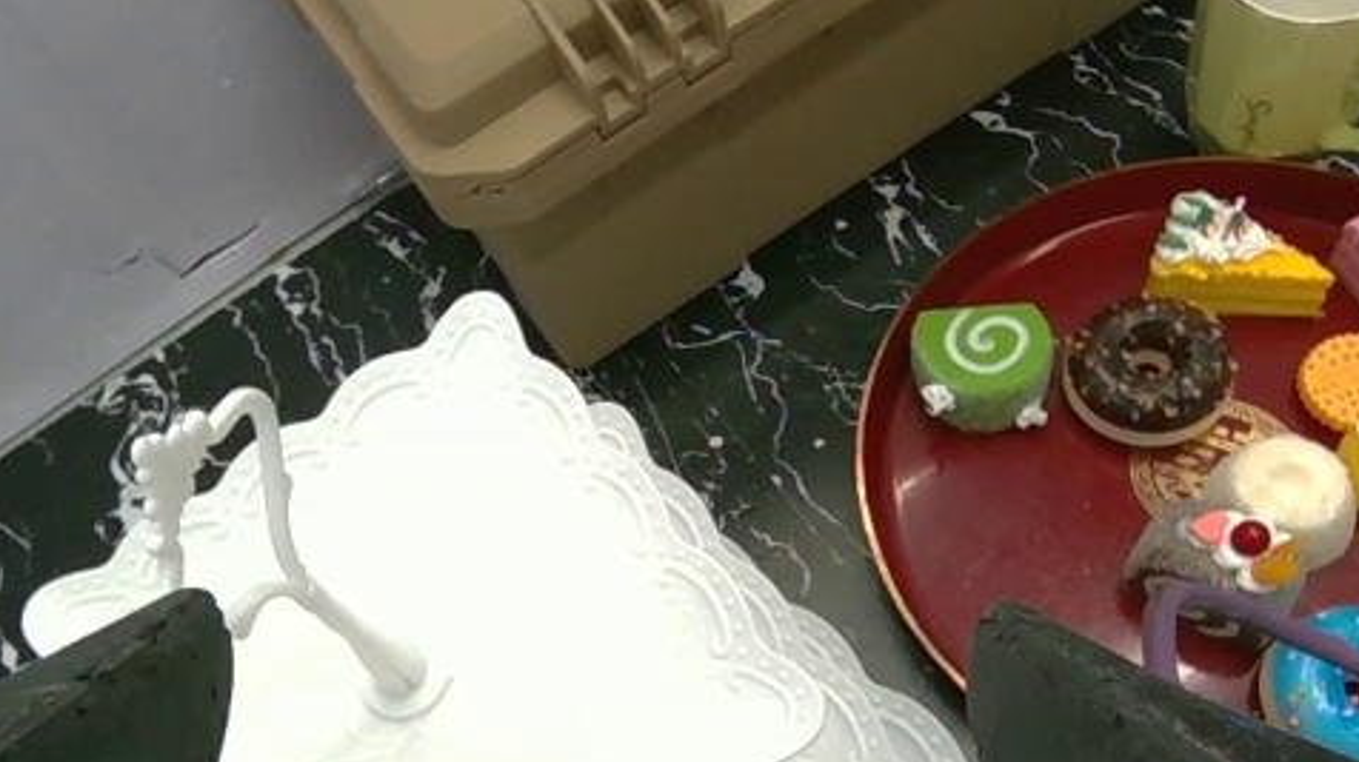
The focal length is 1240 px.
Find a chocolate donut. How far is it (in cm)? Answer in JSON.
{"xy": [1146, 352], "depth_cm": 53.8}
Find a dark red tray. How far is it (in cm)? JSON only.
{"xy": [1003, 512], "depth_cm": 53.8}
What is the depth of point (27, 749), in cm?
9.8
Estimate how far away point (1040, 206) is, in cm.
58.1
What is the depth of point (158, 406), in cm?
68.3
